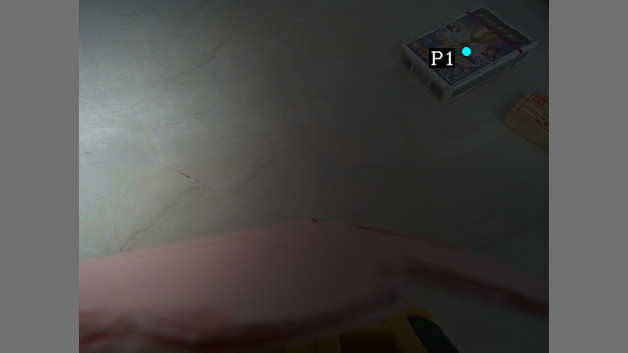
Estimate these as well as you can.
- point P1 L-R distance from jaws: right: 12 cm
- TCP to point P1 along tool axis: 18 cm
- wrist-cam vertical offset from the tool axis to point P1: up: 6 cm
